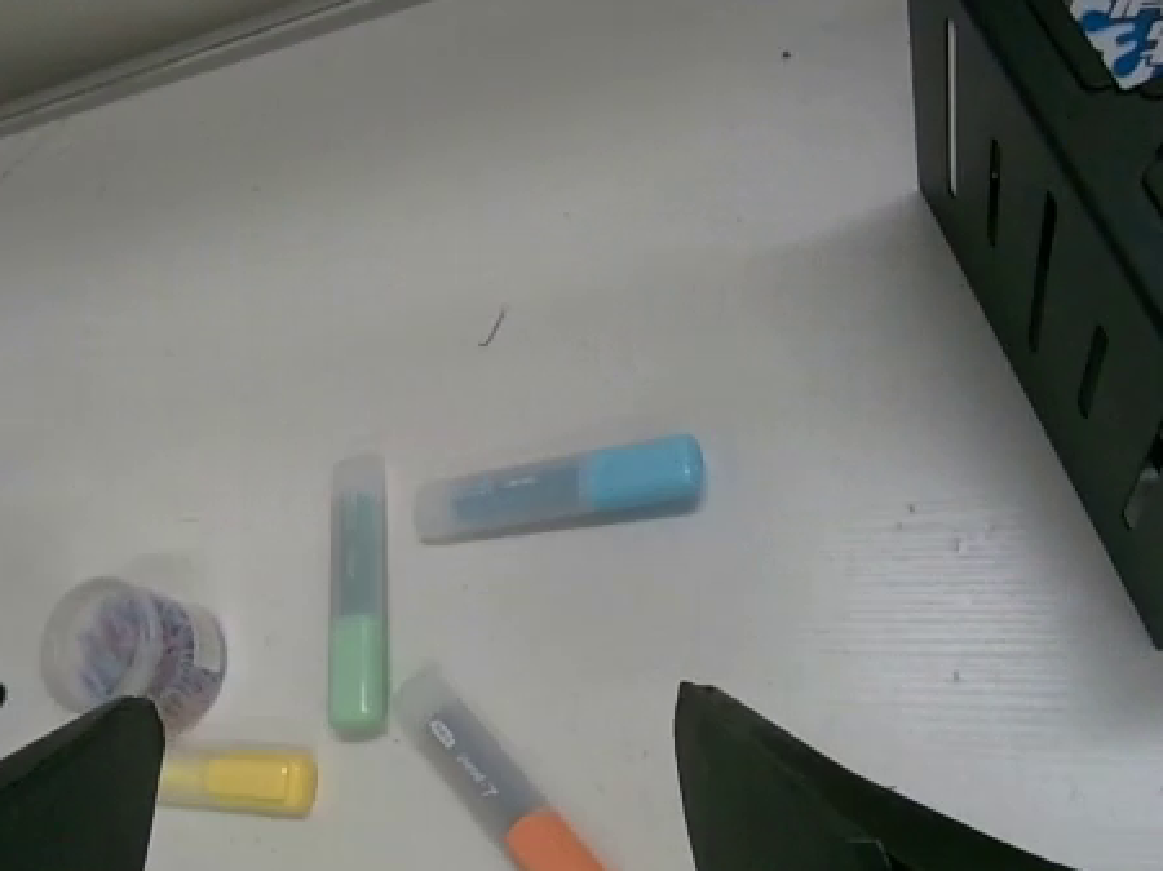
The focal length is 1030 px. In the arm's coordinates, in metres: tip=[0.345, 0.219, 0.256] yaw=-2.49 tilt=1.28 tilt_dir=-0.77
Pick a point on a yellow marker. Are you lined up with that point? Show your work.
Yellow marker: pixel (231, 779)
Going straight down, the gripper lands at: (744, 863)
Error right in the picture ≈ -0.198 m
Error up in the picture ≈ 0.042 m
Picture right, in the arm's axes = (cos(yaw), sin(yaw)) = (cos(-2.49), sin(-2.49)) = (-0.795, -0.606)
Picture up, in the arm's axes = (-sin(yaw), cos(yaw)) = (0.606, -0.795)
Move = error right × picture right + error up × picture up = -0.198 × (-0.795, -0.606) + 0.042 × (0.606, -0.795) = (0.183, 0.087) m
Target = tip + move = (0.345, 0.219) + (0.183, 0.087) = (0.528, 0.306) m
Distance to move = √(0.183² + 0.087²) = 0.203 m
Lined up (within 0.02 m)? 0.203 ≥ 0.02, so no
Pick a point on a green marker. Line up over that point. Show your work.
Green marker: pixel (357, 644)
Going straight down, the gripper lands at: (744, 863)
Error right in the picture ≈ -0.138 m
Error up in the picture ≈ 0.090 m
Picture right, in the arm's axes = (cos(yaw), sin(yaw)) = (cos(-2.49), sin(-2.49)) = (-0.795, -0.606)
Picture up, in the arm's axes = (-sin(yaw), cos(yaw)) = (0.606, -0.795)
Move = error right × picture right + error up × picture up = -0.138 × (-0.795, -0.606) + 0.090 × (0.606, -0.795) = (0.164, 0.012) m
Target = tip + move = (0.345, 0.219) + (0.164, 0.012) = (0.509, 0.231) m
Distance to move = √(0.164² + 0.012²) = 0.164 m
Lined up before the move (within 0.02 m)? 0.164 ≥ 0.02, so no
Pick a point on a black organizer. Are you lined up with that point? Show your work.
Black organizer: pixel (1104, 210)
Going straight down, the gripper lands at: (744, 863)
Error right in the picture ≈ 0.120 m
Error up in the picture ≈ 0.120 m
Picture right, in the arm's axes = (cos(yaw), sin(yaw)) = (cos(-2.49), sin(-2.49)) = (-0.795, -0.606)
Picture up, in the arm's axes = (-sin(yaw), cos(yaw)) = (0.606, -0.795)
Move = error right × picture right + error up × picture up = 0.120 × (-0.795, -0.606) + 0.120 × (0.606, -0.795) = (-0.023, -0.168) m
Target = tip + move = (0.345, 0.219) + (-0.023, -0.168) = (0.322, 0.051) m
Distance to move = √((-0.023)² + (-0.168)²) = 0.170 m
Lined up (within 0.02 m)? 0.170 ≥ 0.02, so no
